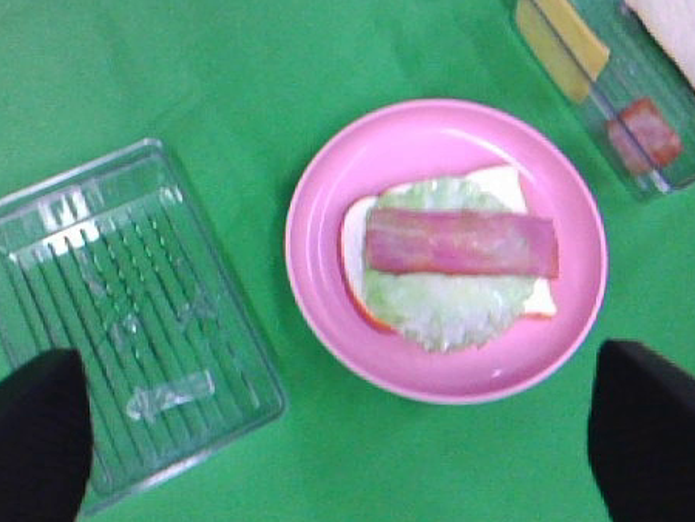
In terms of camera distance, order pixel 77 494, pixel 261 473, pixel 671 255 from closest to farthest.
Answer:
pixel 77 494 → pixel 261 473 → pixel 671 255

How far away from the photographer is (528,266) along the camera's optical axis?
0.495 meters

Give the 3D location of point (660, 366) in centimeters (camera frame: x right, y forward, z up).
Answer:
(4.4, 10.9, -1.5)

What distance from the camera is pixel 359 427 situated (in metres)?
0.495

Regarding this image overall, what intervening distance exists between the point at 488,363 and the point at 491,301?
0.039 metres

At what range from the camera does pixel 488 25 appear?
57.5 centimetres

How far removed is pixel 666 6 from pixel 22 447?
0.572m

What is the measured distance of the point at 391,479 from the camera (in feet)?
1.606

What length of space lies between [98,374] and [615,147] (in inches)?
15.05

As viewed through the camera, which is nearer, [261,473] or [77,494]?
[77,494]

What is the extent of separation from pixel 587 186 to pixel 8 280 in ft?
1.320

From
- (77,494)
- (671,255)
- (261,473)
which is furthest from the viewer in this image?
(671,255)

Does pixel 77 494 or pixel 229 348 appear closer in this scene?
pixel 77 494

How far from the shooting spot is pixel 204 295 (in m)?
0.508

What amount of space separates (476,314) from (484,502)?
0.377 ft

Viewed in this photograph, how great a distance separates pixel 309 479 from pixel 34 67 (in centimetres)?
34.6

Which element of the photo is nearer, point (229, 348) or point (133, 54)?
point (229, 348)

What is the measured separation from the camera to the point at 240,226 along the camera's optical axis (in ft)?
1.714

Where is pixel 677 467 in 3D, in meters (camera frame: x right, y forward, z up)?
(0.041, 0.098, -0.025)

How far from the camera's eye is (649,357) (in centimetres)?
11.3

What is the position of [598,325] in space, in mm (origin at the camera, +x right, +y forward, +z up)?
(169, 522, -42)

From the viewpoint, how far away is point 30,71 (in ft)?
1.776

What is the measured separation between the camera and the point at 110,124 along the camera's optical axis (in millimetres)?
535
